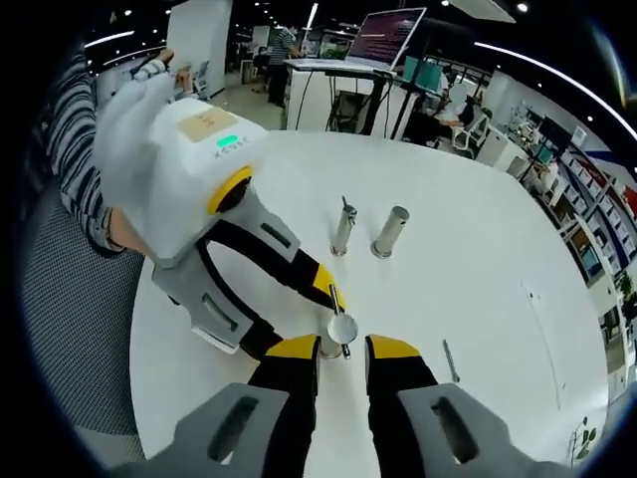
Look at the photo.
### I wonder if point (x=234, y=91) is further away from the camera than point (x=488, y=158). Format: JSON
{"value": true}

### Which one's nearer, point (x=493, y=189) or point (x=323, y=114)? Format: JSON
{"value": "point (x=493, y=189)"}

### the depth at point (x=279, y=287) (inches)? Format: JSON
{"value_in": 7.8}

### distance from camera to point (x=257, y=274) (inches)? Format: JSON
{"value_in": 8.0}

